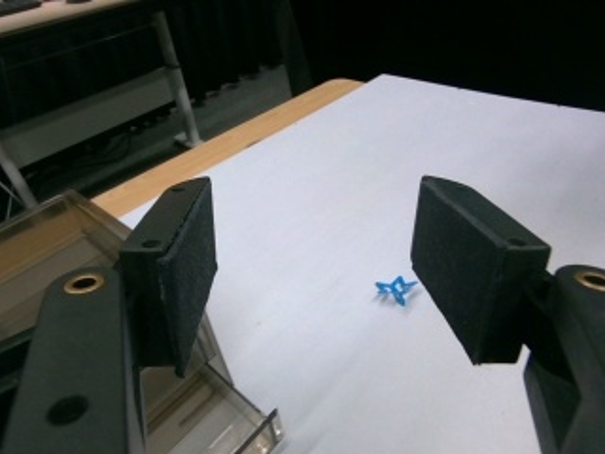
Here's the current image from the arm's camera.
### Quick one: depth of the point at column 29, row 256?
Looks like 0.244 metres.

### Find the depth of the point at column 184, row 91.
Somewhere near 1.809 metres.

### The point at column 29, row 256 and the point at column 57, row 311: distance?
roughly 0.221 metres

### I'd like to know which is nearer the camera: the point at column 312, row 392 or the point at column 57, row 311.
The point at column 57, row 311 is in front.

### depth check: the point at column 441, row 74 beyond the point at column 539, row 297? Answer yes or no.
yes

### From the camera, how far is the point at column 509, row 163?
Looks like 0.415 metres.

### Determine the distance from the point at column 509, row 163 to the point at column 539, row 297.
I'd say 0.383 metres.

